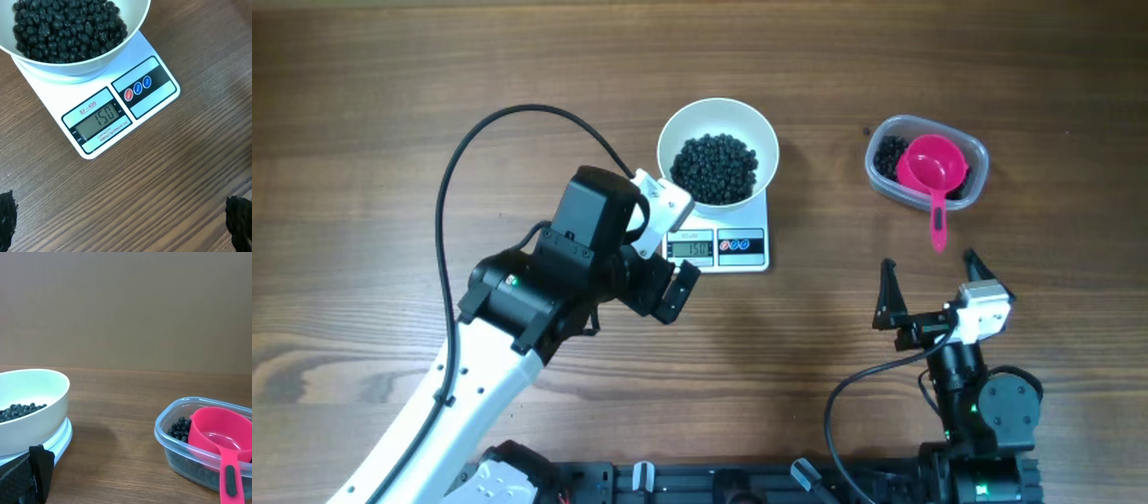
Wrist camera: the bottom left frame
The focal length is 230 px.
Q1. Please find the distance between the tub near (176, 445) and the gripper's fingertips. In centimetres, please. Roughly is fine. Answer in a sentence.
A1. From the fingertips, the distance to the tub near (176, 445) comes to 18 cm.

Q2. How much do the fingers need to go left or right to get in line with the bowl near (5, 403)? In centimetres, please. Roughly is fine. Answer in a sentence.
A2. The sideways correction needed to align the end effector with the bowl near (5, 403) is 26 cm to the left.

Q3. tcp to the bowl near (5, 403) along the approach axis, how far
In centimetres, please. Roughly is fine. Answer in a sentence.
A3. The gripper's remaining advance to be level with the bowl near (5, 403) is 26 cm.

